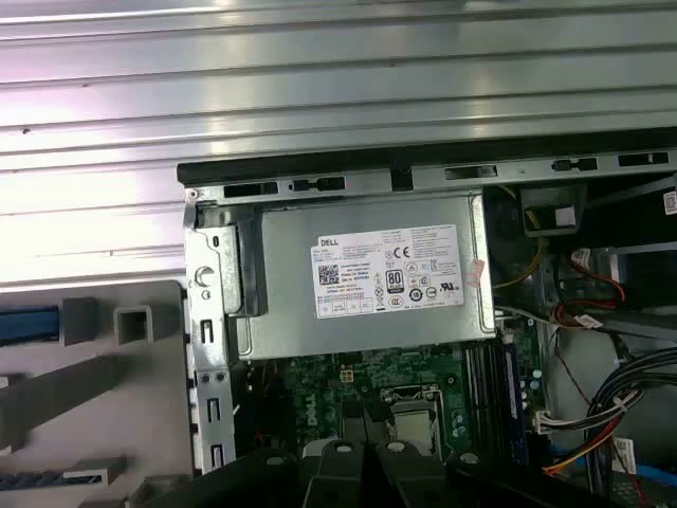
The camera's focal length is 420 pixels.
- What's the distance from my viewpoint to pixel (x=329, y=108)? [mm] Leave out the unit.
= 380
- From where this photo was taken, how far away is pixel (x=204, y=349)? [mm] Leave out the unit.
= 203
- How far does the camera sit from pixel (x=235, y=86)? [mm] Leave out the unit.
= 379
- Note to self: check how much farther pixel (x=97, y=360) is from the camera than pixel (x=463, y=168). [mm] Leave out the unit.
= 132
